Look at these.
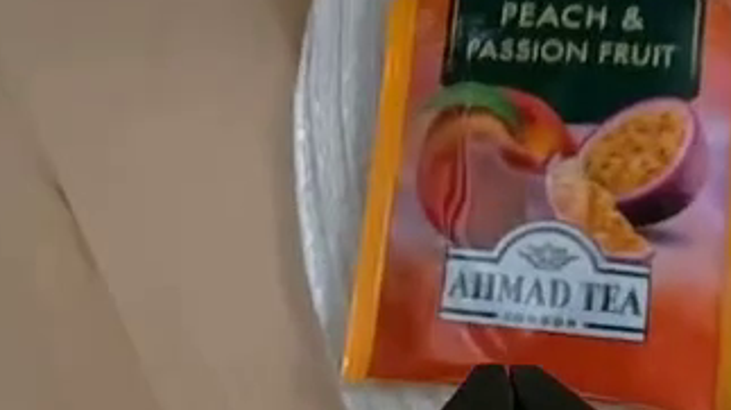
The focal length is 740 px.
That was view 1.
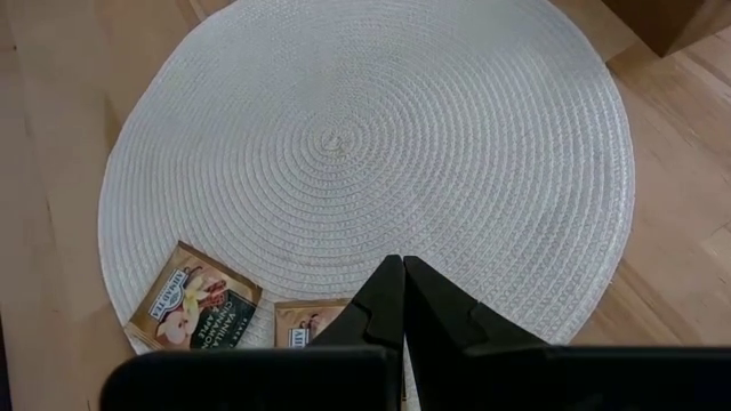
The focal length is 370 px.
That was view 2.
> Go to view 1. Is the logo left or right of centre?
right
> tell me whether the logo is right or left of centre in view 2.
left
